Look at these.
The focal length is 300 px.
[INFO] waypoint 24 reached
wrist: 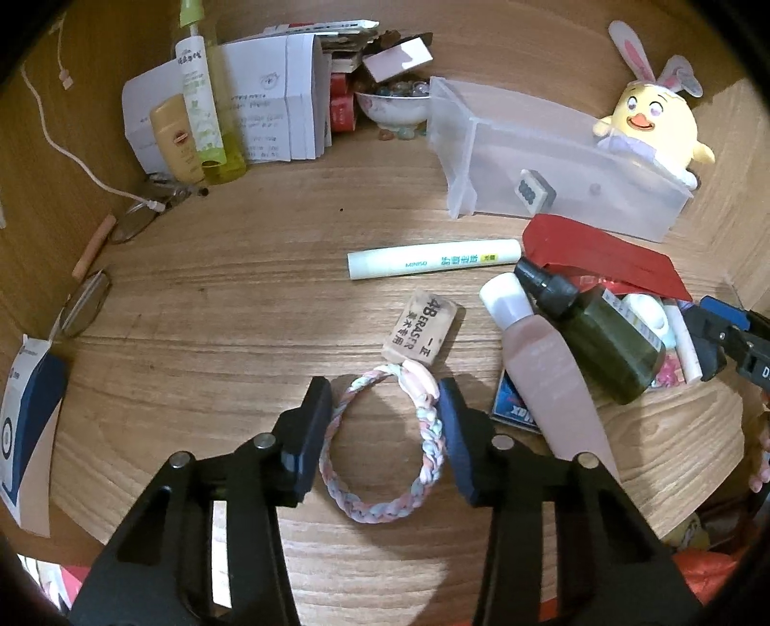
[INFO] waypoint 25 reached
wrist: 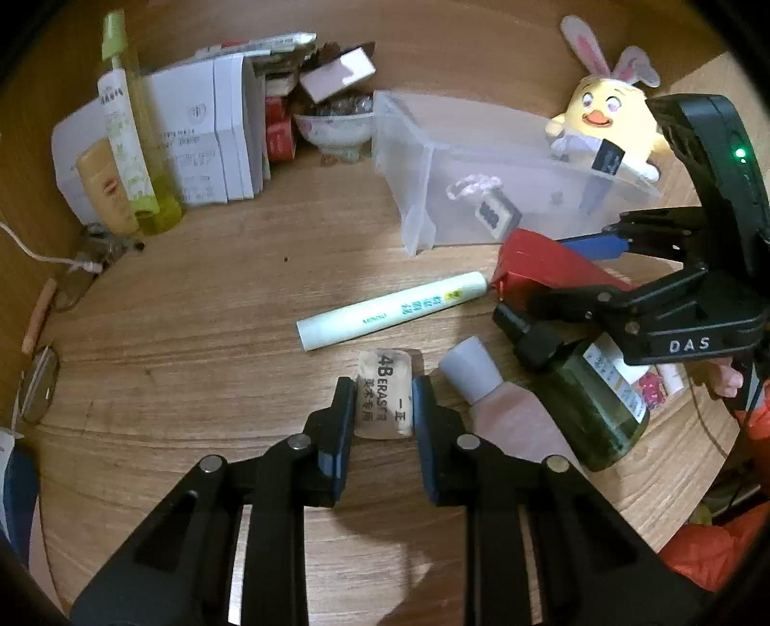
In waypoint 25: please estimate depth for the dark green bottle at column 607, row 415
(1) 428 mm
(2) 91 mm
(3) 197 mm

(2)

